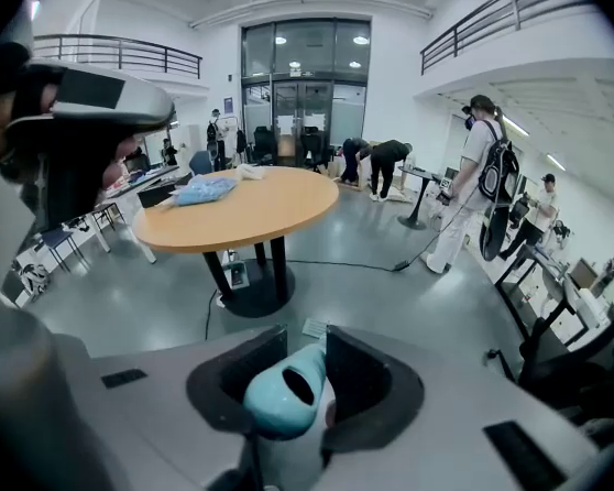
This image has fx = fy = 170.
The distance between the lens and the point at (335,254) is 153.7 cm.
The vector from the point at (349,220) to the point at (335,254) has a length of 75.1 cm.
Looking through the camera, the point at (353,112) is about 341.6 cm away.
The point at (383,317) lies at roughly 101.0 cm from the camera.
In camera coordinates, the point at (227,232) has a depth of 40.8 cm.
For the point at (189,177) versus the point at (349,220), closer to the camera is the point at (189,177).
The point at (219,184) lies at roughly 62.8 cm from the camera.
